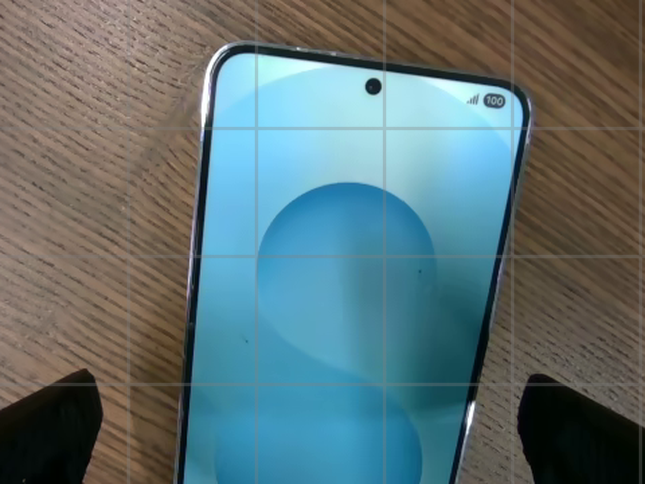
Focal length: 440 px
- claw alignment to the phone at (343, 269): right by 7 mm and up by 22 mm
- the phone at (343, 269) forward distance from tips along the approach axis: 18 mm
